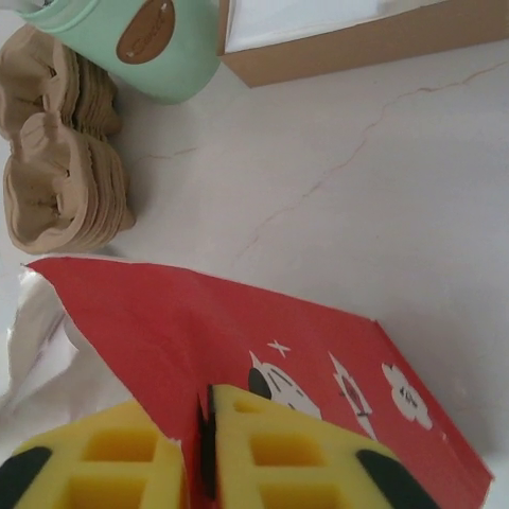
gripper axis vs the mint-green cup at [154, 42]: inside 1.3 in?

no

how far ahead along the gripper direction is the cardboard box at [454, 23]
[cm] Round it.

22 cm

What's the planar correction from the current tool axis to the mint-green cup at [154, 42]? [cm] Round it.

left 4 cm and up 7 cm

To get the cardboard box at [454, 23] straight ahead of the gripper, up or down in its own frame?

up

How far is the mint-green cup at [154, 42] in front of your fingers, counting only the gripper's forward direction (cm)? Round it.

30 cm

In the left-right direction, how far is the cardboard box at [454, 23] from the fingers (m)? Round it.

right 0.15 m

